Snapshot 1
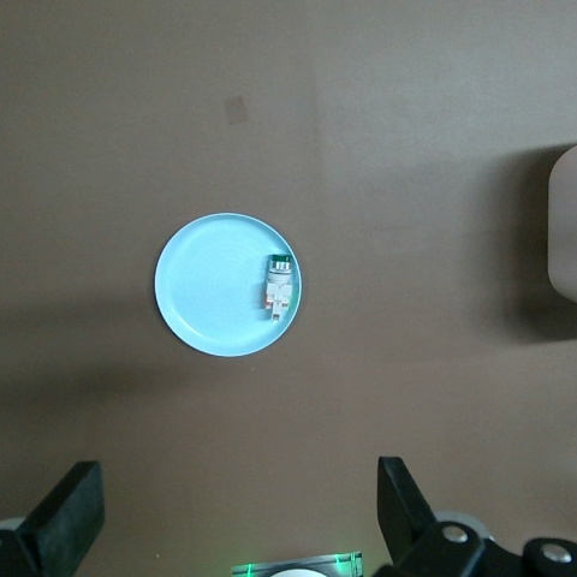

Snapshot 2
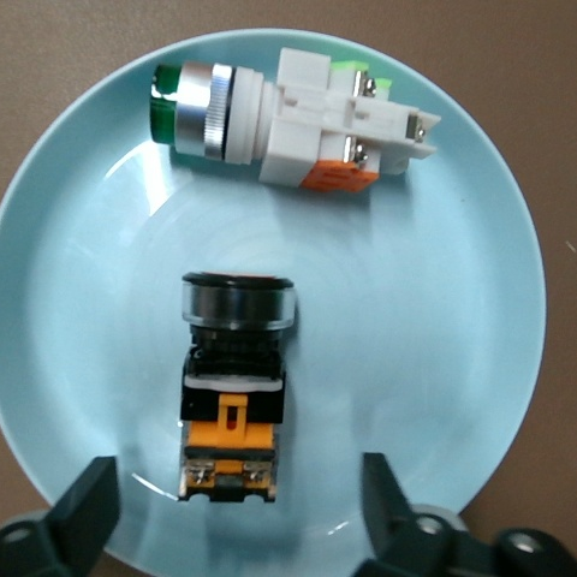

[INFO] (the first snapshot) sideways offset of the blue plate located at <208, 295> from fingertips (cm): left: 7
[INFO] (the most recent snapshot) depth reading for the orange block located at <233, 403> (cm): 13
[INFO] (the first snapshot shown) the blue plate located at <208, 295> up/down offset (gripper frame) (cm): up: 2
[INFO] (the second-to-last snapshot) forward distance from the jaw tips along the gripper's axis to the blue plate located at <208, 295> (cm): 44
